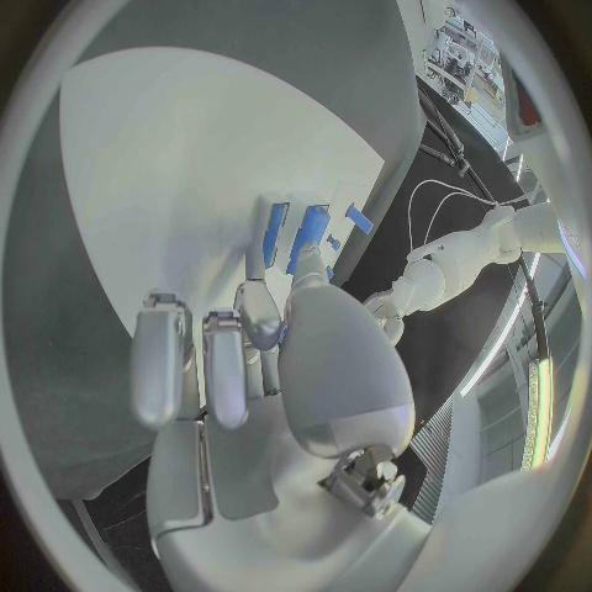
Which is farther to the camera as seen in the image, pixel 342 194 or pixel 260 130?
pixel 342 194

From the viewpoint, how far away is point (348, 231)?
317mm

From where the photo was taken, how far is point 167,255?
0.08 metres

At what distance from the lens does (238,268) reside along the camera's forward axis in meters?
0.14

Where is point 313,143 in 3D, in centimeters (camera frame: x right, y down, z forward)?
(2.0, -10.1, 11.6)

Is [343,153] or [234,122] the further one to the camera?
[343,153]

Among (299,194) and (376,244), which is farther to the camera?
(376,244)

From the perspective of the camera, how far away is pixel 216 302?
14.4 cm

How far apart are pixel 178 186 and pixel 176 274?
47 millimetres

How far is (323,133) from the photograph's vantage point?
0.379ft

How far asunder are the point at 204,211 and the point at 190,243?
0.061 ft

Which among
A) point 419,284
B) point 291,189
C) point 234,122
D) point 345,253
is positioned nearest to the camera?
point 234,122

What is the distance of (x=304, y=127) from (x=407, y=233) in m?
0.73

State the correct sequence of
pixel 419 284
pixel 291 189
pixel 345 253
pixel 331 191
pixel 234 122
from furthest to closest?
pixel 345 253 > pixel 419 284 > pixel 331 191 > pixel 291 189 > pixel 234 122

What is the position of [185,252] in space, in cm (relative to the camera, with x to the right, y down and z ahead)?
(-6.6, -2.2, 9.2)

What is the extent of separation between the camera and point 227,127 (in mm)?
67

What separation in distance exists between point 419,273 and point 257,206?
34.3 centimetres

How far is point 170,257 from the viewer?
0.09 m

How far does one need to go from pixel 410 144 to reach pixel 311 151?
449mm

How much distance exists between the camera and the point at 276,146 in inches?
3.74

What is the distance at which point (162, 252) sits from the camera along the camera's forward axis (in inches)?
3.10

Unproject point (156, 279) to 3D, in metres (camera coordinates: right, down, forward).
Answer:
(-0.083, -0.008, 0.084)

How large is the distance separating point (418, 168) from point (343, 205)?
0.60 m
